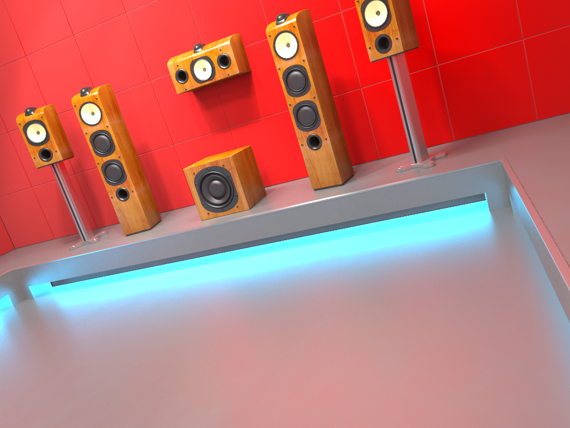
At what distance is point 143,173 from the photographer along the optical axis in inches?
142

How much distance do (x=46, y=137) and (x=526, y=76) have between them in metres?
3.22

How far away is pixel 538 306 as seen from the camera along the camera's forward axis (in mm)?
1596

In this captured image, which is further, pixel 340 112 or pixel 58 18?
pixel 58 18

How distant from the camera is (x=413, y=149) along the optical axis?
9.38 ft

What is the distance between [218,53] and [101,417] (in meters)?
2.34

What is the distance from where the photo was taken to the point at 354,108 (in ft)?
11.0

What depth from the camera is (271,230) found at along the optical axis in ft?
9.64

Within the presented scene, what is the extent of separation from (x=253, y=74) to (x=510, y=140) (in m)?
1.74

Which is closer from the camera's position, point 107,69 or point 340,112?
point 340,112

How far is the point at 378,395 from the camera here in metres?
1.41

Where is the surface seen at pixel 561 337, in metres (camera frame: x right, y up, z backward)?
(0.79, -0.35, -1.41)

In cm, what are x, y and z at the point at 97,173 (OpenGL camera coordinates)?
(-156, 34, -411)

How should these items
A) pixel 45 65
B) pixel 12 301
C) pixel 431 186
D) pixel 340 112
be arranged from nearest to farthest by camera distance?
pixel 431 186 → pixel 340 112 → pixel 12 301 → pixel 45 65

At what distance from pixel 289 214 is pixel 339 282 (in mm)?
727

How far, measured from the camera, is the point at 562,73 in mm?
2946

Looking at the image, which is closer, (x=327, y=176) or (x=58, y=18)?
(x=327, y=176)

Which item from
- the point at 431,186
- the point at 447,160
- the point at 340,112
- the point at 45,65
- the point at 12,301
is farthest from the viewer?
the point at 45,65

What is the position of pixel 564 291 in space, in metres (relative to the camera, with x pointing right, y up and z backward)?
(0.72, -0.20, -1.27)

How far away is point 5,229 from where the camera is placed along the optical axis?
4.60m

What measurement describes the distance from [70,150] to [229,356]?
2.52 meters

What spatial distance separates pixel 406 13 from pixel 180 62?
1534mm

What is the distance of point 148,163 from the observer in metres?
3.95
